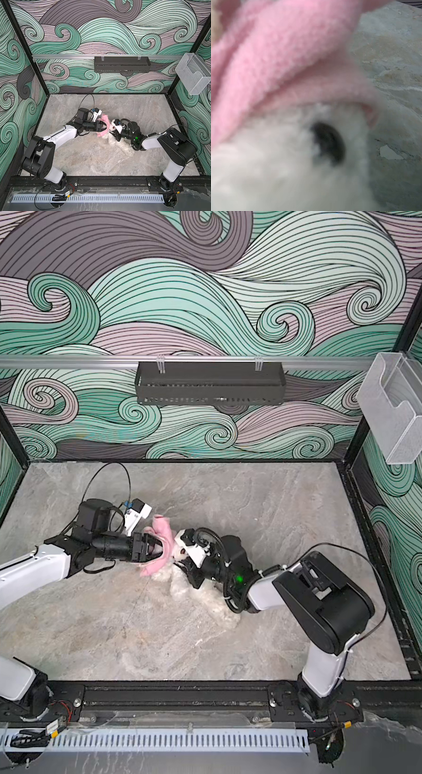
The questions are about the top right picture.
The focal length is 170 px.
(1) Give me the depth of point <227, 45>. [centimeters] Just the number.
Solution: 4.7
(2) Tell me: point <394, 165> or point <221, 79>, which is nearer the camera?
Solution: point <221, 79>
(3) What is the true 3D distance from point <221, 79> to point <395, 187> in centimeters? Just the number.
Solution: 19.2
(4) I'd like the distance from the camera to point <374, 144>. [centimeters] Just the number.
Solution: 21.8
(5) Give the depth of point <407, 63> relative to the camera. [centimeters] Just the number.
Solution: 30.8
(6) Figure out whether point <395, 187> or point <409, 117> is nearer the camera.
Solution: point <395, 187>
